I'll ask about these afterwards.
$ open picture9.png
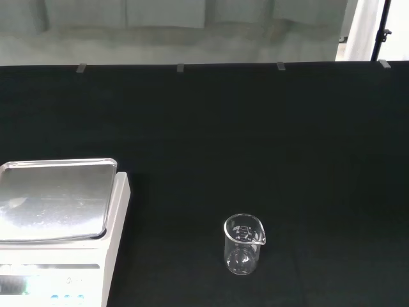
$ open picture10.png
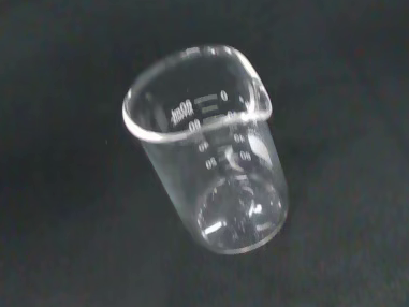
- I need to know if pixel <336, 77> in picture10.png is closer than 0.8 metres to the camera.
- yes
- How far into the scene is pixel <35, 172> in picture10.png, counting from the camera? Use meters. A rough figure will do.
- Maybe 0.37 metres.
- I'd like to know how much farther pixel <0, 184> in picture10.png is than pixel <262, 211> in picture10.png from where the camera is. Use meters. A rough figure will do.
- Close to 0.09 metres.
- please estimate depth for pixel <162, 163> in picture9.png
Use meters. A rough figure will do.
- The depth is 0.75 metres.
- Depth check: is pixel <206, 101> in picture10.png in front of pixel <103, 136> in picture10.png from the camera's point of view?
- yes
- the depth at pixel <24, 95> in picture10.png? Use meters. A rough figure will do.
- Roughly 0.43 metres.
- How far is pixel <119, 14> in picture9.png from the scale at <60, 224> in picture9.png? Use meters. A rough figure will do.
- I get 0.86 metres.
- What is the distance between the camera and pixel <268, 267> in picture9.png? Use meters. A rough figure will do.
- 0.57 metres.
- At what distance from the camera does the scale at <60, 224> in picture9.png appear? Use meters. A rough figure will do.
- I'd say 0.54 metres.
